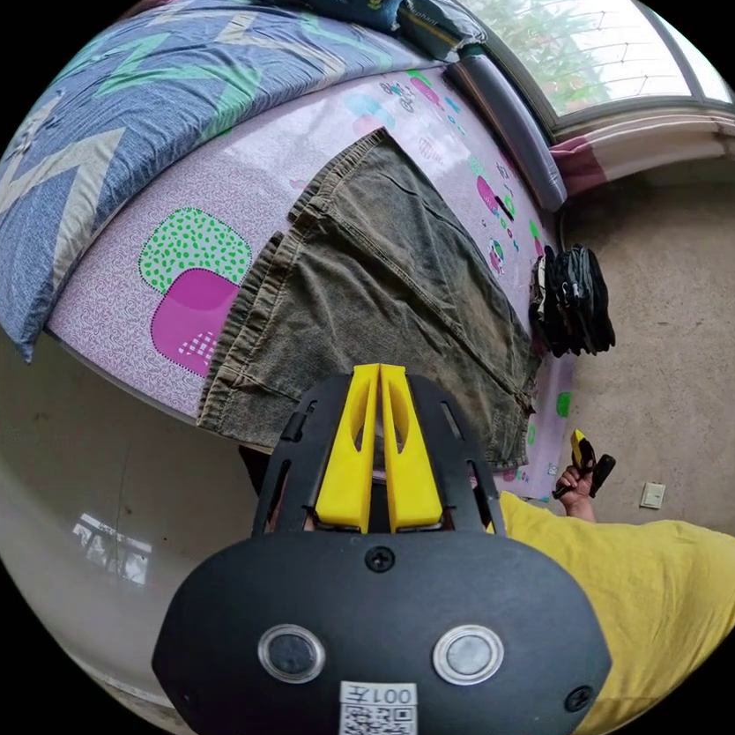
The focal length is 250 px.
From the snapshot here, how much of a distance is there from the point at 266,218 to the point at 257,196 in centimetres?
4.2

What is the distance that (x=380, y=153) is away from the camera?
0.440m

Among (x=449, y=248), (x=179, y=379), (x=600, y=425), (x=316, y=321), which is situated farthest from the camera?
(x=600, y=425)

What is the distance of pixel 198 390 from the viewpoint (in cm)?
28.1

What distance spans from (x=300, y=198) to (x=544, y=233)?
1526mm

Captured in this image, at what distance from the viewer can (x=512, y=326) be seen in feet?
2.409

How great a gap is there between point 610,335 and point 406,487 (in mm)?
1123

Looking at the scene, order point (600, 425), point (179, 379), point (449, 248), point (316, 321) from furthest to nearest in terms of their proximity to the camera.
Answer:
point (600, 425) > point (449, 248) > point (316, 321) > point (179, 379)

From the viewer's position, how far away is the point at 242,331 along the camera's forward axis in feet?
1.019

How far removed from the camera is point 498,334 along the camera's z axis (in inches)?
27.70

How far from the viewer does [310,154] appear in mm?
363

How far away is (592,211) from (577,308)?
4.645 feet

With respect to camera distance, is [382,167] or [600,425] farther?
[600,425]

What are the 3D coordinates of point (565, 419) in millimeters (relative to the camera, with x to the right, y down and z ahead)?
(988, 266, 982)

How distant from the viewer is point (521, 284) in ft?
2.807

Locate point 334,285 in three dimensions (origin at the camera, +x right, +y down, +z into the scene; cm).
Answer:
(-5.4, -13.1, 38.6)

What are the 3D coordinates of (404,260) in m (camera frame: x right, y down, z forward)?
(0.069, -0.210, 0.458)

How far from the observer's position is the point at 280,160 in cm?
33.3

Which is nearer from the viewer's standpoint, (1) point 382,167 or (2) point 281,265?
(2) point 281,265

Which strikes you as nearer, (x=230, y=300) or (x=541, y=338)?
(x=230, y=300)

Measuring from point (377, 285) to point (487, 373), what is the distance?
0.425 m

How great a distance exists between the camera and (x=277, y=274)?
0.327 meters

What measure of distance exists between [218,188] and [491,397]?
2.602ft
